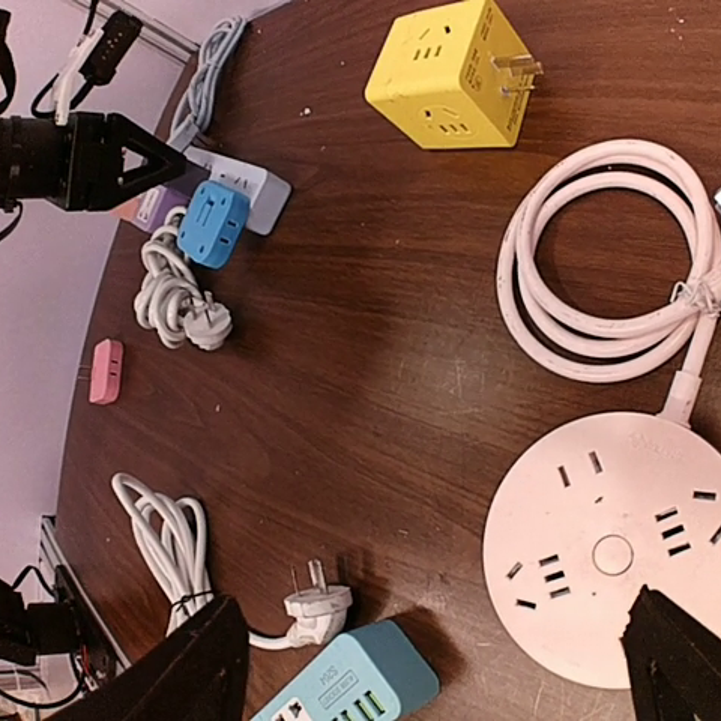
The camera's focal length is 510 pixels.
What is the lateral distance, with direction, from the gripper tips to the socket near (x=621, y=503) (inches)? 2.5 inches right.
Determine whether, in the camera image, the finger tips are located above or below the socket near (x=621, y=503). Below.
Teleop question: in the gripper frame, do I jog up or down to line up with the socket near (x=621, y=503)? Down.
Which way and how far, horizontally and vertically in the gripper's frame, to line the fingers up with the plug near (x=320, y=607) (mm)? 54 millimetres left, 111 millimetres down.
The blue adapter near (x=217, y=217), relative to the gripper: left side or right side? Left.
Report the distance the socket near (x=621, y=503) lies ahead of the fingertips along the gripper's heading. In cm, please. 6.4 centimetres.
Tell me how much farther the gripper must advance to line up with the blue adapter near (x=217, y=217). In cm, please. 26.6 centimetres.
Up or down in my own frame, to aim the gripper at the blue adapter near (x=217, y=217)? Up.
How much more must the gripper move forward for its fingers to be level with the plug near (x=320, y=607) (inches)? 3.6 inches.
